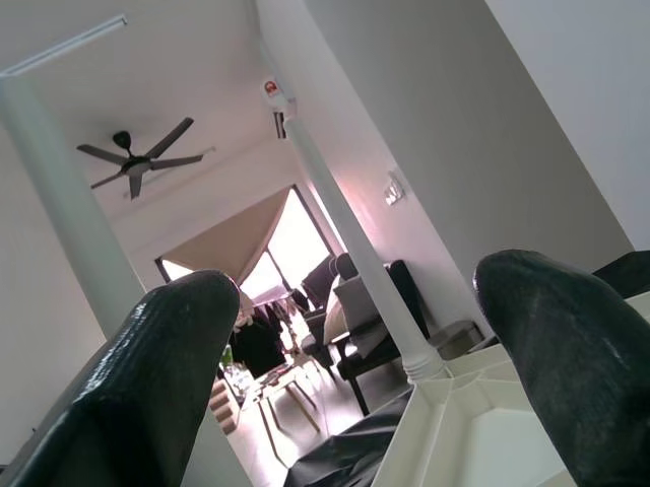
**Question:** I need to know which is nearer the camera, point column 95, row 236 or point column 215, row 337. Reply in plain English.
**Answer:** I'd say point column 215, row 337.

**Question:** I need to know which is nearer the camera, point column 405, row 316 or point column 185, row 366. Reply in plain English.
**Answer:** I'd say point column 185, row 366.

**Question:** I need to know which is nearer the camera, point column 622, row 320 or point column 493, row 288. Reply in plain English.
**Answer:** I'd say point column 622, row 320.

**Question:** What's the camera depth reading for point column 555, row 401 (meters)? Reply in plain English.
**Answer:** 0.074 meters from the camera.

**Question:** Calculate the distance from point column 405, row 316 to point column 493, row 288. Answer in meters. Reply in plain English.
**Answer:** Straight line: 0.546 meters.

